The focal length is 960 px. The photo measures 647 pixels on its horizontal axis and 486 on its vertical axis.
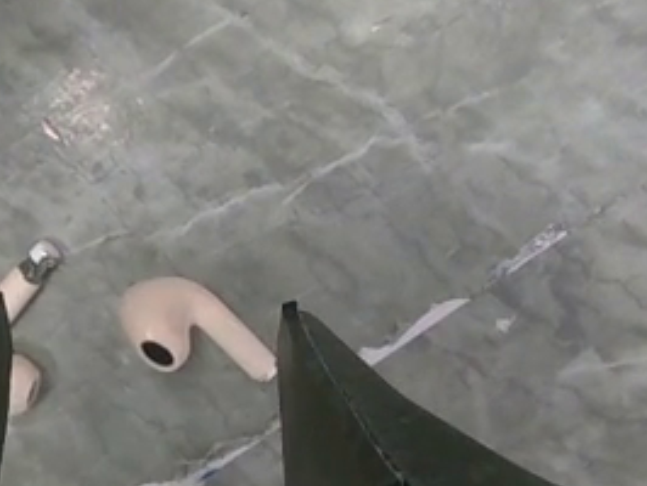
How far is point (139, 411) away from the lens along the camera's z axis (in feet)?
0.617

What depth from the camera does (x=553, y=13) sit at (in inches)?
6.68

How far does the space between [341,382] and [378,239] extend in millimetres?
70

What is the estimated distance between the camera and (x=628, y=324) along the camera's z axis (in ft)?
0.592

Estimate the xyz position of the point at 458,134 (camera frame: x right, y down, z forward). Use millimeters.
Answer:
(23, -19, 175)

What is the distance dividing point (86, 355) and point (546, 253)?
89mm

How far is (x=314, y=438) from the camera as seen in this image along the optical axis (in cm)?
10.9

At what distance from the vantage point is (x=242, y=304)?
18.3 centimetres

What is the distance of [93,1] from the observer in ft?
0.564

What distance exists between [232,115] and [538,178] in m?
0.055

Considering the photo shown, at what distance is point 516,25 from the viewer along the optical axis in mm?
170

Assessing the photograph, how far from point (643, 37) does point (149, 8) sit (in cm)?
8.5

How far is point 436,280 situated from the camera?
180mm

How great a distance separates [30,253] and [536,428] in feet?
0.329

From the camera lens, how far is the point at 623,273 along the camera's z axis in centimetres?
17.9

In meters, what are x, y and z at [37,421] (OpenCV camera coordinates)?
(-0.058, 0.036, 0.190)

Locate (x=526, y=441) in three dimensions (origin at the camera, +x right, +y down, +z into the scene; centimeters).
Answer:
(3.7, 3.7, 18.6)

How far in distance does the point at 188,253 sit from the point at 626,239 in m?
0.078
